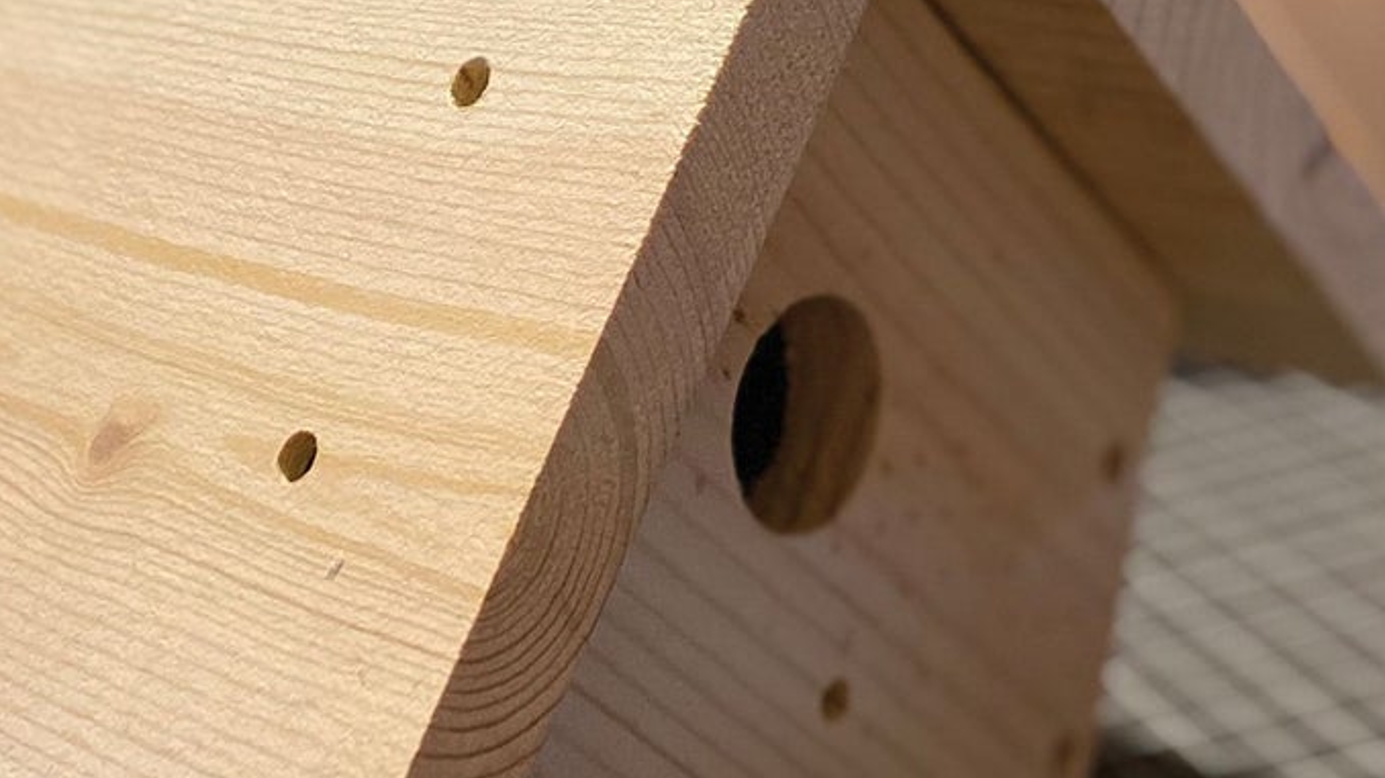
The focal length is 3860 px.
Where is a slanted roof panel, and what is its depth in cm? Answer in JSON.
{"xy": [221, 241], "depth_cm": 51.8}
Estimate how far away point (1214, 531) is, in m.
0.768
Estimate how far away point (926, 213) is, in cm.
57.8
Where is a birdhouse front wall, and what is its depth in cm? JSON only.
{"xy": [838, 636], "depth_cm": 58.0}
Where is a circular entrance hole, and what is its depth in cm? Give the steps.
Position in the image: (805, 413)
Edge pixels: (781, 529), (832, 295)
Size in pixels = √((832 - 781)² + (529 - 295)²) = 239 px
True size ≈ 3.6 cm
Distance = focal length · true size / size in pixels = 3860 · 3.6 / 239 = 58.1 cm
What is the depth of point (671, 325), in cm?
48.1
